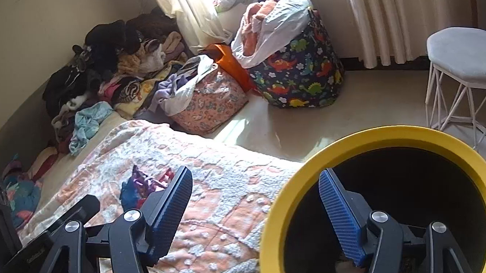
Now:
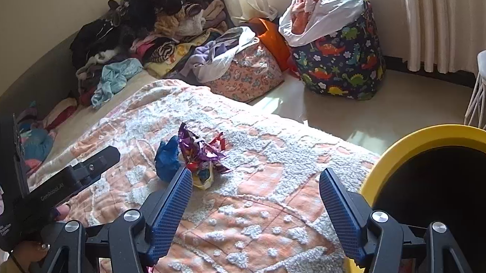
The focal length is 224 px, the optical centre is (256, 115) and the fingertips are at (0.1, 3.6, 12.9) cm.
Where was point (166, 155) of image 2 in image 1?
[128, 194]
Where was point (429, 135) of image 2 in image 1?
[364, 139]
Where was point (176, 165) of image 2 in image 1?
[136, 201]
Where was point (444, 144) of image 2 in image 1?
[380, 147]
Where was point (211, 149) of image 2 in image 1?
[159, 184]
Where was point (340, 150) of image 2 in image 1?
[270, 170]
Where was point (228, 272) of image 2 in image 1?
out of view
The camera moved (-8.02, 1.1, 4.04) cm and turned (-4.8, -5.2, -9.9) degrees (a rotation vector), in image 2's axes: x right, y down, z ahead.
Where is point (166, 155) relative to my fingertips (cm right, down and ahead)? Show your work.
Match in image 1: (128, 194)
Lens distortion: too large to triangulate
Depth ≈ 33.7 cm
Right of the camera ≈ -14.5 cm
Down from the camera ≈ 6.5 cm
Offset = (right, down, depth) − fingertips = (-14.5, 6.5, 33.7) − (0.1, 3.6, 12.9) = (-14.6, 2.9, 20.8) cm
If I closed now, would that point be between the fingertips? no
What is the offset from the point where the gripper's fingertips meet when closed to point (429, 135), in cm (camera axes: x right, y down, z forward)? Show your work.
Match in image 1: (364, 139)
Lens distortion: too large to triangulate
Depth ≈ 21.1 cm
Right of the camera ≈ 21.2 cm
Down from the camera ≈ 2.5 cm
Offset = (right, down, depth) − fingertips = (21.2, 2.5, 21.1) − (0.1, 3.6, 12.9) = (21.1, -1.1, 8.2) cm
If I closed now, would that point be between the fingertips? no
